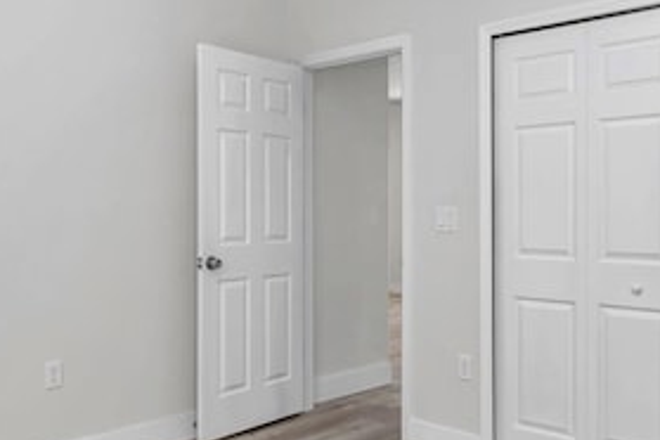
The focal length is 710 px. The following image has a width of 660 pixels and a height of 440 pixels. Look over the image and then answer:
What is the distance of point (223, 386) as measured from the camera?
378 cm

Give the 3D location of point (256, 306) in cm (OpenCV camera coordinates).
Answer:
(-40, 48, 395)

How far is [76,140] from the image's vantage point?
3.36m

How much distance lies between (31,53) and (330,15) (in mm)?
1659

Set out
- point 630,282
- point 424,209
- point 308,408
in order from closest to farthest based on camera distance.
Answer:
point 630,282
point 424,209
point 308,408

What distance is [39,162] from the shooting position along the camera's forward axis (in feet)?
10.6

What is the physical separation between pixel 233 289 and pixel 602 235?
190cm

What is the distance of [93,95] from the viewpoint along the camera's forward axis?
3416mm

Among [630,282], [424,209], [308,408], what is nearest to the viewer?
[630,282]

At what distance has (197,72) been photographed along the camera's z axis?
373 centimetres

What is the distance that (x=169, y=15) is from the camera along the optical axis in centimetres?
372

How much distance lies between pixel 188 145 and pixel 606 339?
2287 millimetres

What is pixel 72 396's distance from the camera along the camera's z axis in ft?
11.0

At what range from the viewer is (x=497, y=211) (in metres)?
3.35

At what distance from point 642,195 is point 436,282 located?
43.4 inches

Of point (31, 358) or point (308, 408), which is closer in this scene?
point (31, 358)

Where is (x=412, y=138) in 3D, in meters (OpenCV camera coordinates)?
(0.43, -0.43, 3.63)

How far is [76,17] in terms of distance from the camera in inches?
132

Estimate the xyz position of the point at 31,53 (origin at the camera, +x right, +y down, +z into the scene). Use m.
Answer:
(-1.34, -0.76, 3.20)

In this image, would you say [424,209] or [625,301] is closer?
[625,301]

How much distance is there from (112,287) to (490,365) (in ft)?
6.15

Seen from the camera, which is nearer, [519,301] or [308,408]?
[519,301]

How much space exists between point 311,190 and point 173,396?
1425 millimetres
